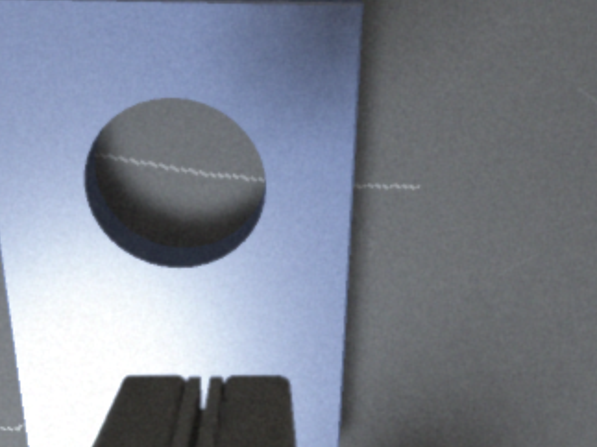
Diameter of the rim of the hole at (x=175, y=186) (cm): 3.3
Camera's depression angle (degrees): 67
